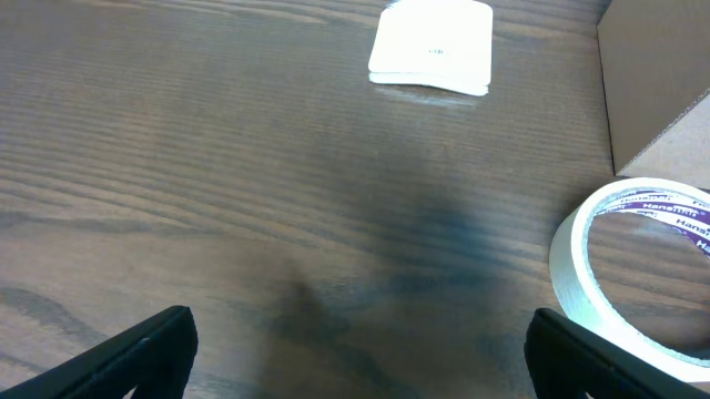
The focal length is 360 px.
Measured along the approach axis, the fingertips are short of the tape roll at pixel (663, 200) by 8.9 cm.
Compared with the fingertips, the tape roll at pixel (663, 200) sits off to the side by 15.3 cm right.
